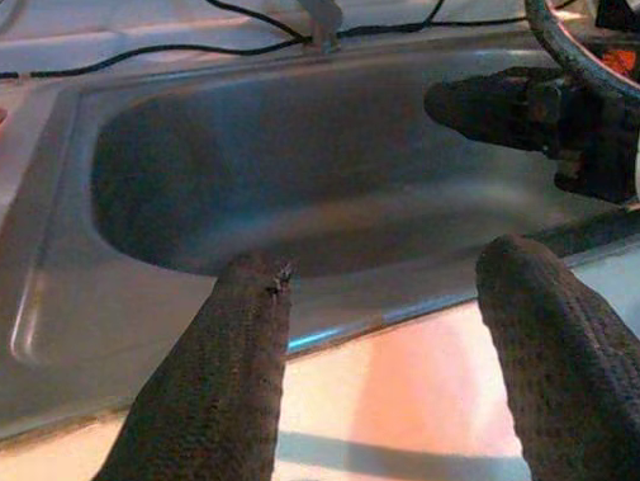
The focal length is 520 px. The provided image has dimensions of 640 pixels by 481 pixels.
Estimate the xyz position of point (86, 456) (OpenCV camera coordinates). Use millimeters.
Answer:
(-59, 54, 132)

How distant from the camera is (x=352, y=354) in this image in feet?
0.508

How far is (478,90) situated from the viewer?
0.691 ft

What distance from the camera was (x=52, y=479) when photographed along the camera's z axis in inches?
5.00

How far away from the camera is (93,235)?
23.1 cm

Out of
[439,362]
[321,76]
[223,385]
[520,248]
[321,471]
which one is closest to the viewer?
[223,385]

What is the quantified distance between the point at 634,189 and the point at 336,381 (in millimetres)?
132

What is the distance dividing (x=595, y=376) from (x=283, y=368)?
4.9 cm

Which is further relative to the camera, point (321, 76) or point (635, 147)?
point (321, 76)

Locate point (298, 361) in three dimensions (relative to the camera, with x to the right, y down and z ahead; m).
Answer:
(-0.006, 0.036, 0.154)

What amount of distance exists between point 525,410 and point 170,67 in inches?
19.77

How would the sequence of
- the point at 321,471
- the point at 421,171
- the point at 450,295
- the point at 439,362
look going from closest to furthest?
the point at 321,471, the point at 439,362, the point at 450,295, the point at 421,171

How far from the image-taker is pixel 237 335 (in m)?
0.075

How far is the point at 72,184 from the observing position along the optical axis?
28.4 cm

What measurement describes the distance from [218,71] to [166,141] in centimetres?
9.0

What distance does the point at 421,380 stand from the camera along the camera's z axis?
0.145 m

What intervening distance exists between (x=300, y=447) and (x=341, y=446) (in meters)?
0.010

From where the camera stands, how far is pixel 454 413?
0.136 m

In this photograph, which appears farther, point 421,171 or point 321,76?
point 421,171

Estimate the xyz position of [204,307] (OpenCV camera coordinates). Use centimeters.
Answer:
(-1.9, 1.1, 8.5)

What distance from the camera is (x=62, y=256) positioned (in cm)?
21.4

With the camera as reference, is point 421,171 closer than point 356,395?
No

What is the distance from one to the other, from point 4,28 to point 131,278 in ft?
1.333
